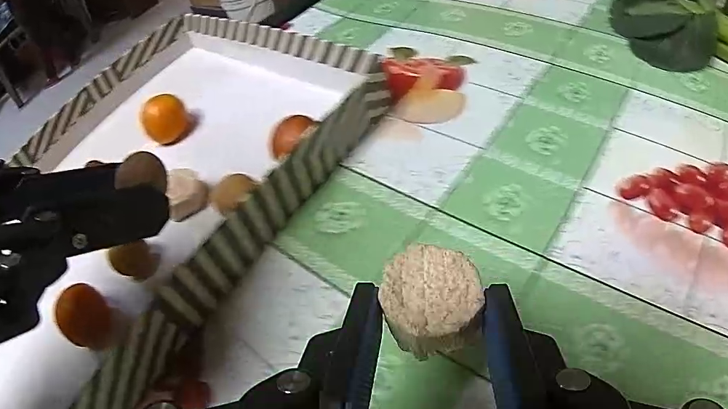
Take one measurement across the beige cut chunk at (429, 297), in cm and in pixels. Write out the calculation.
Real span ≈ 2.7 cm
Opposite edges: (383, 310), (481, 284)
Span in the image = √((481 - 383)² + (310 - 284)²) = 101 px
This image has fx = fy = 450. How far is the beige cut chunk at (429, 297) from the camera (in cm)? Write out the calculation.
Distance = focal length · real span / span in the image = 450 · 2.7 / 101 = 12.0 cm
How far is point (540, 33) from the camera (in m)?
0.319
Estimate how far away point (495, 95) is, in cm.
27.3
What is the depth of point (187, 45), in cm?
34.8
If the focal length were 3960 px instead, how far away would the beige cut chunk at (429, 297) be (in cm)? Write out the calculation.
Distance = focal length · real span / span in the image = 3960 · 2.7 / 101 = 105.9 cm
